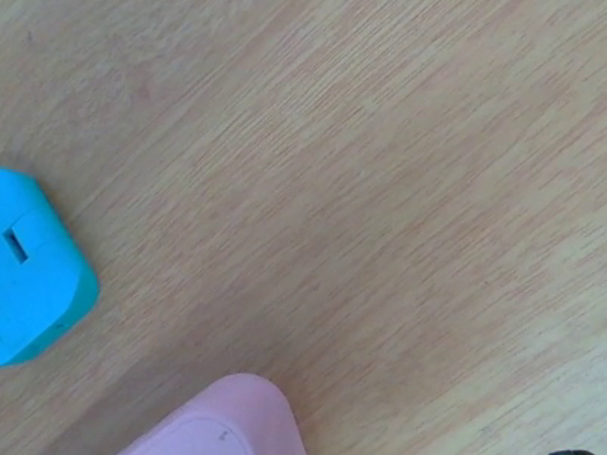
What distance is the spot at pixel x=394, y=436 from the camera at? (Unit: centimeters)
That's 18.7 cm.
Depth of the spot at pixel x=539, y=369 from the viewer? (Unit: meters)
Around 0.179 m.
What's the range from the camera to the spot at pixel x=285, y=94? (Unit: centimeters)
20.7 cm or so.
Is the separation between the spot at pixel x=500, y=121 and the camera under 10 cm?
no
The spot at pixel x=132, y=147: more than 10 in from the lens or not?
no
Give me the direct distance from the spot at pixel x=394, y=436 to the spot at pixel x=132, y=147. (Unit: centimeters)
Close to 13.7 cm.
